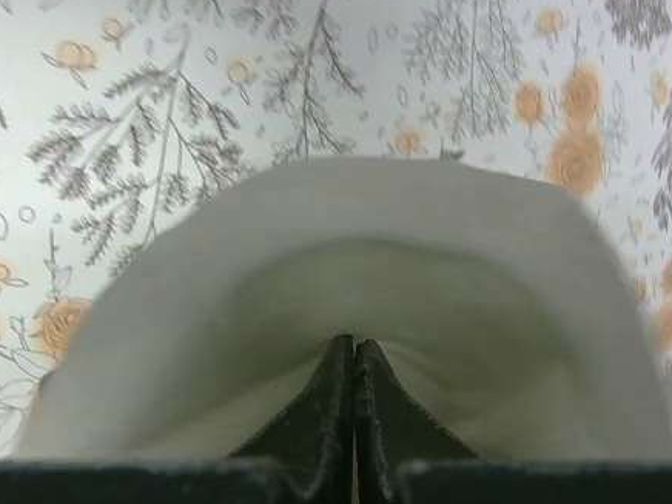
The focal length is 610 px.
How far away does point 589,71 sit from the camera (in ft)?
1.171

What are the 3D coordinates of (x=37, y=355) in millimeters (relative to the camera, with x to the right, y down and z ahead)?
(-136, 47, 279)

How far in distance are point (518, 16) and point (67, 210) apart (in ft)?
0.822

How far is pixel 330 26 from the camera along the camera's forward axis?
29.2cm

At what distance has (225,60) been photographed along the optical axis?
0.277m

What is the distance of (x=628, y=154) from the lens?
1.269ft

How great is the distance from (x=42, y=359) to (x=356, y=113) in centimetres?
19.0

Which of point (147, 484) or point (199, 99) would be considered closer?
point (147, 484)

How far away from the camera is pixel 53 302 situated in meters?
0.276

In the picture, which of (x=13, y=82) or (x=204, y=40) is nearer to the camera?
(x=13, y=82)

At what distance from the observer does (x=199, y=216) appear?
0.289 meters

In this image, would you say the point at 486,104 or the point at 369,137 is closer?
the point at 369,137

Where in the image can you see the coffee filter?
(349, 278)

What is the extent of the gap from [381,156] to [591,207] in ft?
0.519

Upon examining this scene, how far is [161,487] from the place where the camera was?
33mm

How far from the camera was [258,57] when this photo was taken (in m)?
0.283

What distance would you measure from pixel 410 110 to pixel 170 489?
0.303 metres

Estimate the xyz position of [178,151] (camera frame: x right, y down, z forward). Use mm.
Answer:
(-72, -45, 280)
